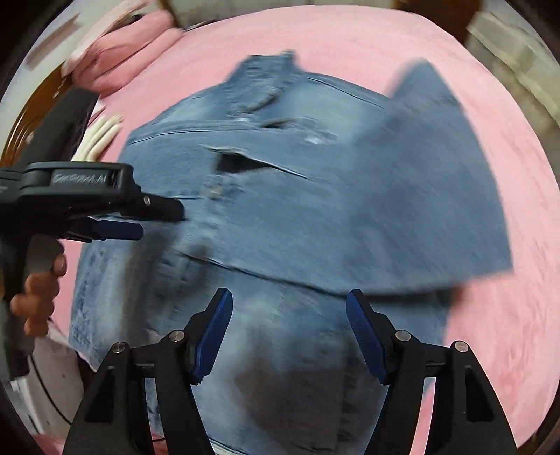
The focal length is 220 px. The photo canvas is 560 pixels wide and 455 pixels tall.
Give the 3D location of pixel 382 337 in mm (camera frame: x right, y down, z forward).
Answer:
(39, 39, 72)

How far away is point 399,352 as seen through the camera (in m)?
0.064

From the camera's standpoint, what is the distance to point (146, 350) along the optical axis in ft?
0.212

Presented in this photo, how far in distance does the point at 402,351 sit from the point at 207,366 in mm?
75

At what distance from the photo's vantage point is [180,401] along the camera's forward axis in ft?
0.142

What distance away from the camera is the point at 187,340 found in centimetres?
7.1

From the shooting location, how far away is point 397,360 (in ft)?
0.203

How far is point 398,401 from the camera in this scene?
0.138ft

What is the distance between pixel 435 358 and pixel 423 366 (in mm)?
14

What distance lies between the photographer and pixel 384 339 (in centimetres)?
7.1

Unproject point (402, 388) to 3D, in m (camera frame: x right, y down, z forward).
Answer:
(0.037, 0.046, 0.046)

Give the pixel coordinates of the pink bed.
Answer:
(402, 46)

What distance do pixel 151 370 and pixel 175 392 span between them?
0.021 metres

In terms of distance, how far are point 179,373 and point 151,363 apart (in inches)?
0.63

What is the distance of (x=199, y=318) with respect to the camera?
0.085m
